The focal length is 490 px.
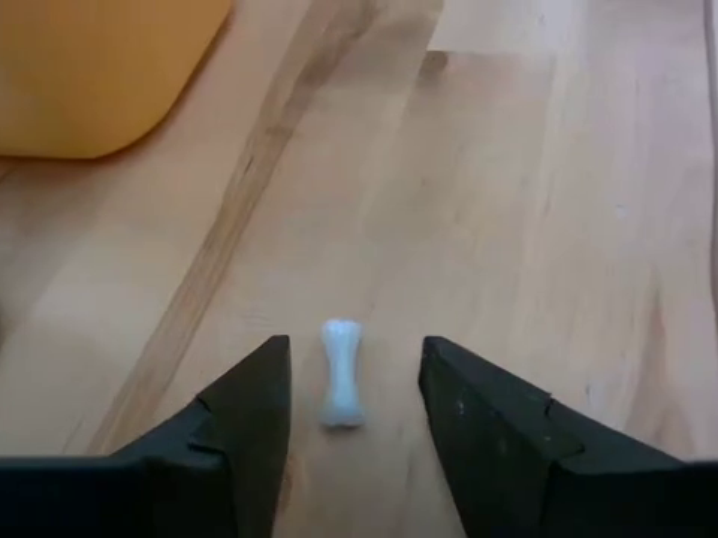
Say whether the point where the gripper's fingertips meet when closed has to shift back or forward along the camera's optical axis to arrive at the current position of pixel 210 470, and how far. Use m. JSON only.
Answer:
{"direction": "back", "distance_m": 0.059}

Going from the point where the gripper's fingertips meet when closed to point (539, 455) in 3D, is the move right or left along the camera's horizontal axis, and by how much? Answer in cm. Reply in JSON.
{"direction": "right", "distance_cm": 2.3}

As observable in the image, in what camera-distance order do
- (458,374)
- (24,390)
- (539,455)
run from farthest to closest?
(24,390) → (458,374) → (539,455)

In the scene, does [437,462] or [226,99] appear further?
[226,99]

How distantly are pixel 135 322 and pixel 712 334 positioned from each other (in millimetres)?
138

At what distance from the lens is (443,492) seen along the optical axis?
0.098 meters

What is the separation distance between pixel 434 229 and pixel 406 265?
0.045 feet

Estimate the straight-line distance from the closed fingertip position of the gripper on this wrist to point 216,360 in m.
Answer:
0.038

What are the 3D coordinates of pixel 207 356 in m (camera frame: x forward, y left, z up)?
(0.121, 0.039, -0.022)

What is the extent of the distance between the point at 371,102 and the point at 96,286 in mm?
107

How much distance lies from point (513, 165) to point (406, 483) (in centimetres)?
9.2

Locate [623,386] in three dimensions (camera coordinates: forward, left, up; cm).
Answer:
(10.5, -5.5, -2.5)

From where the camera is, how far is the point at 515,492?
69 mm

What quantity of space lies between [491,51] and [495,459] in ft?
0.477

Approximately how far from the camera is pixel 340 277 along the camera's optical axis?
0.129 meters

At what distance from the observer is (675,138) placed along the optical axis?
0.461 feet

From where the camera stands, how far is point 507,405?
7.5 cm

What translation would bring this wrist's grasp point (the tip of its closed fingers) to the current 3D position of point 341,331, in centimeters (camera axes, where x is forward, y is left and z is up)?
(0.9, 0.4, 0.5)

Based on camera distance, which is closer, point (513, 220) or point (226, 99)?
point (513, 220)

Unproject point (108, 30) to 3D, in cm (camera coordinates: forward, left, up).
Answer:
(13.4, 7.3, 6.9)

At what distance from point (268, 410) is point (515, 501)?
38 mm

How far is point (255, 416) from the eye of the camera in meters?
0.069

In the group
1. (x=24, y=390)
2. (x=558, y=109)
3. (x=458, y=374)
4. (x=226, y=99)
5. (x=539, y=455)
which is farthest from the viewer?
(x=226, y=99)

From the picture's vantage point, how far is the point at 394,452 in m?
0.103

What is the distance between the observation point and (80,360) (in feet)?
0.407

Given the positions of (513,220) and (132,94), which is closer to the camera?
(513,220)

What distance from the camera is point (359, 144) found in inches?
6.14
